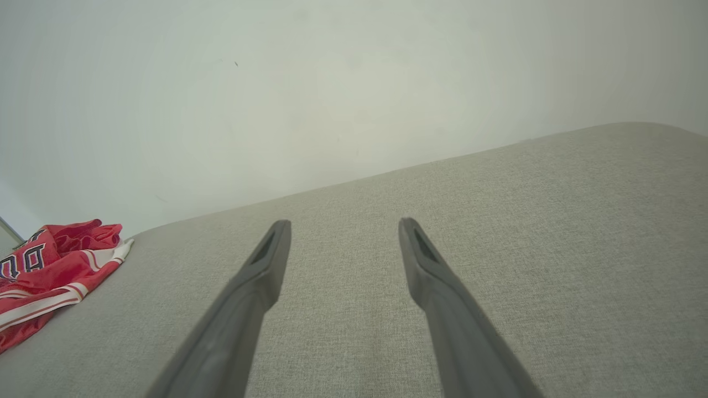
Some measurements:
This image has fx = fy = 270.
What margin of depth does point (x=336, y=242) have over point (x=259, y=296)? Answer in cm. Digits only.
23
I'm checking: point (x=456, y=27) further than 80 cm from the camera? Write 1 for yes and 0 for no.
0
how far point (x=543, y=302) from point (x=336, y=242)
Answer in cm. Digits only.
20
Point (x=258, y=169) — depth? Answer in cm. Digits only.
67
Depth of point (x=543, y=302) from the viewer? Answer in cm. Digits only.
19
